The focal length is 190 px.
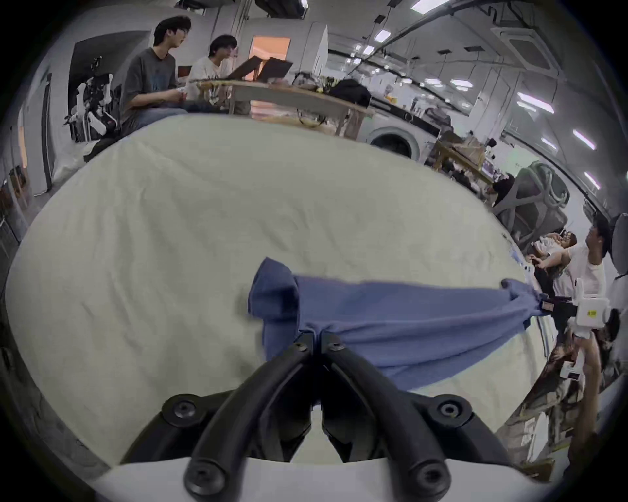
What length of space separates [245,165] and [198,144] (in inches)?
7.97

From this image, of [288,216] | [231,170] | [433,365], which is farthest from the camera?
[231,170]

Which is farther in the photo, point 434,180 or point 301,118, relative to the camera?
point 301,118

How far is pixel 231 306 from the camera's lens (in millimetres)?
164

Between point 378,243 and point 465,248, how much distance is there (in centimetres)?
29.6

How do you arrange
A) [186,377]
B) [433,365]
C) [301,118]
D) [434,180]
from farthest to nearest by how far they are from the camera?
1. [301,118]
2. [434,180]
3. [433,365]
4. [186,377]

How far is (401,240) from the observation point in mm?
304

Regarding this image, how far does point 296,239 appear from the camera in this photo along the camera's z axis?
241mm

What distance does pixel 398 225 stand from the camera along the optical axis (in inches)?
13.18

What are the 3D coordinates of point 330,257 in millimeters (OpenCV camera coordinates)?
(20, 7, 236)

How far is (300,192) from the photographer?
1.044 feet

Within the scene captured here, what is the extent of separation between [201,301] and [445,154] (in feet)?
5.47

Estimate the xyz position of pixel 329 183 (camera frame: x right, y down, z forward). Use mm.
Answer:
(32, -142, 371)

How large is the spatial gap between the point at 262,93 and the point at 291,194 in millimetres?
1057

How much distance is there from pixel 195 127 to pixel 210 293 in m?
0.67

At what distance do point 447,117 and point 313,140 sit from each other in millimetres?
2356

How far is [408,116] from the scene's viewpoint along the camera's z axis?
3.096 ft

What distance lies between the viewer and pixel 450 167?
139.97 inches

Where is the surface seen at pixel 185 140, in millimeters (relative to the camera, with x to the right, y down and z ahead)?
(-369, -320, 388)

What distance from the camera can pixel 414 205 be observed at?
1.403 ft

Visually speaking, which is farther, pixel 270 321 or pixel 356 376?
pixel 270 321

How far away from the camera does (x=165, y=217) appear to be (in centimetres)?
20.6

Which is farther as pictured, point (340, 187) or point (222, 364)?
point (340, 187)
